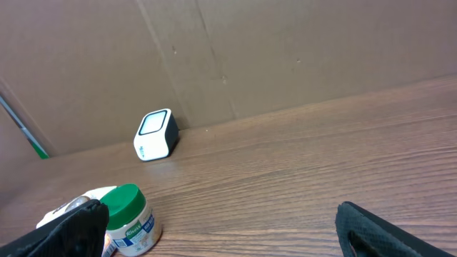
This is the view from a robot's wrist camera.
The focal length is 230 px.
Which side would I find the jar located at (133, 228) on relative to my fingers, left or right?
Should be left.
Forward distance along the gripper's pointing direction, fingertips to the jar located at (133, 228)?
15.0 centimetres along the approach axis.
